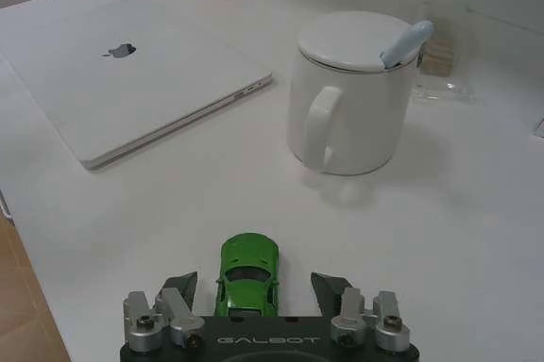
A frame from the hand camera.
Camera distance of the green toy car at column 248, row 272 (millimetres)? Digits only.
226
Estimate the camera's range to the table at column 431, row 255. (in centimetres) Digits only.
24.8
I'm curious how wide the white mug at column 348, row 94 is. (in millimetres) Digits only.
86
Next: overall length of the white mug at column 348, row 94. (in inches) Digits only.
4.8
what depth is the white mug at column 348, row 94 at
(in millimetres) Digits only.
244
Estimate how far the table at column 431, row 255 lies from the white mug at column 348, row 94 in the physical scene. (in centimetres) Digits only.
12.2
